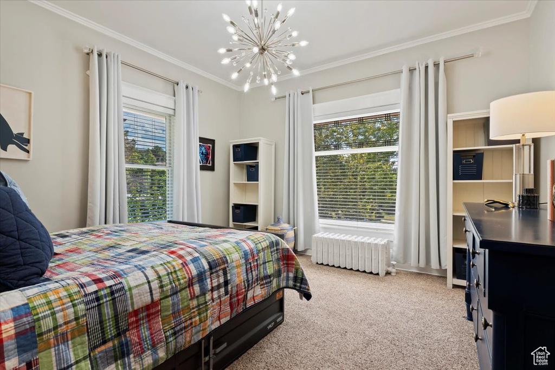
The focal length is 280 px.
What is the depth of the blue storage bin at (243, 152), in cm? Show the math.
Endpoints: (232, 152), (257, 152)
True size ≈ 39.2 cm
Size in the image = 257 − 232 = 25 px
Distance = focal length × true size / size in the image = 280 × 39.2 / 25 = 439.0 cm
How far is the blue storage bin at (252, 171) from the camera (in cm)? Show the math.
Endpoints: (252, 164), (252, 181)
True size ≈ 27.2 cm
Size in the image = 181 − 164 = 17 px
Distance = focal length × true size / size in the image = 280 × 27.2 / 17 = 448.0 cm
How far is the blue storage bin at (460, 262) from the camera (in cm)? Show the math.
Endpoints: (459, 248), (459, 279)
True size ≈ 31.8 cm
Size in the image = 279 − 248 = 31 px
Distance = focal length × true size / size in the image = 280 × 31.8 / 31 = 287.2 cm
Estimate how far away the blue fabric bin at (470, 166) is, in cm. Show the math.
Endpoints: (452, 166), (483, 166)
True size ≈ 30.8 cm
Size in the image = 483 − 452 = 31 px
Distance = focal length × true size / size in the image = 280 × 30.8 / 31 = 278.2 cm
